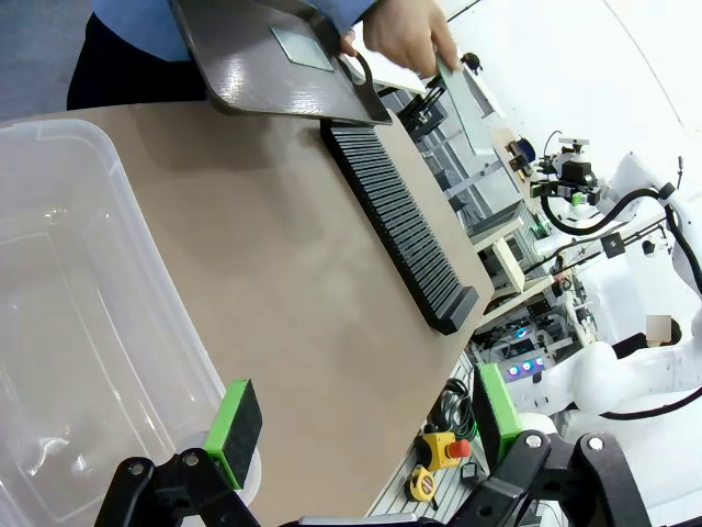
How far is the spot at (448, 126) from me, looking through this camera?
149.5 inches
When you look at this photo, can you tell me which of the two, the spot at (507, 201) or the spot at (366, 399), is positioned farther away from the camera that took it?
The spot at (507, 201)
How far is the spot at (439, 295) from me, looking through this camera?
30.0 inches
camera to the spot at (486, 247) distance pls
85.9 inches
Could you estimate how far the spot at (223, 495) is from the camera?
3.5 inches
